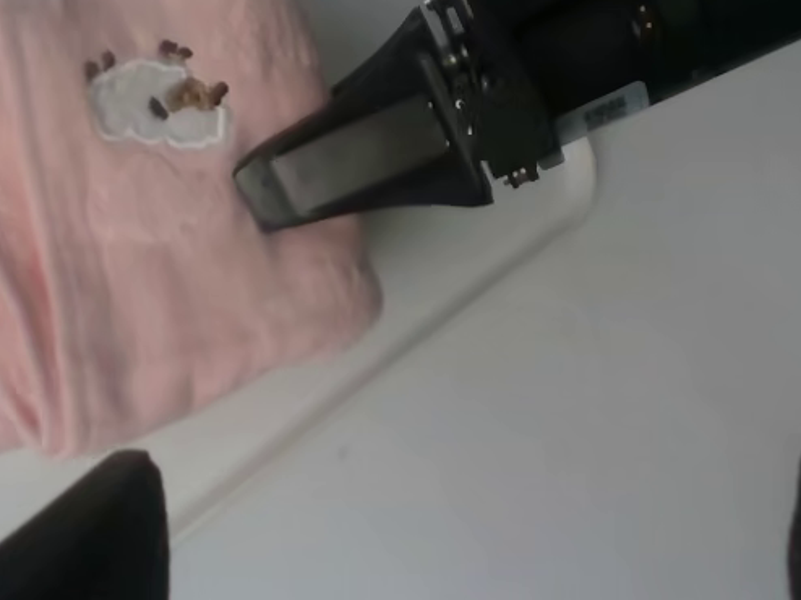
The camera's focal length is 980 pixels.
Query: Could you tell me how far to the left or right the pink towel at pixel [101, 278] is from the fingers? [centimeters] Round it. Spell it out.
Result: left by nine centimetres
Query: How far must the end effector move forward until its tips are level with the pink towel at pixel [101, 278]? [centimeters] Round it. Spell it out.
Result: thirteen centimetres
